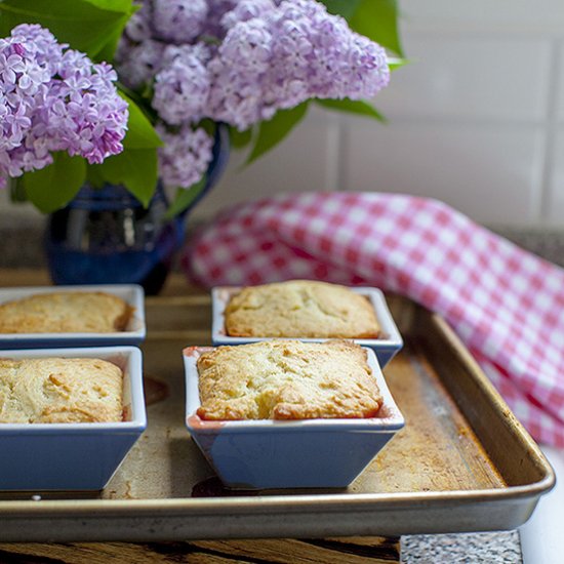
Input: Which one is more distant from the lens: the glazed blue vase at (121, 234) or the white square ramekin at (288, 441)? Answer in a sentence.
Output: Of the glazed blue vase at (121, 234) and the white square ramekin at (288, 441), the one farther from the camera is the glazed blue vase.
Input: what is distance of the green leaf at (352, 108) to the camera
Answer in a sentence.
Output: The green leaf at (352, 108) lies at roughly 38.8 inches from the camera.
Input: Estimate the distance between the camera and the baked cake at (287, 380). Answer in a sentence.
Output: From where the picture was taken, the baked cake at (287, 380) is about 30.9 inches away.
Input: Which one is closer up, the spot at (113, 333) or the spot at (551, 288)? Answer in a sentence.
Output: Looking at the spot at (113, 333) and the spot at (551, 288), the camera sits closer to the spot at (113, 333).
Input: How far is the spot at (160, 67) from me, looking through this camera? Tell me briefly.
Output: The depth of the spot at (160, 67) is 35.1 inches.
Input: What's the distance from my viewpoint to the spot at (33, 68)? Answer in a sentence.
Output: Along the camera's viewing axis, the spot at (33, 68) is 30.0 inches out.
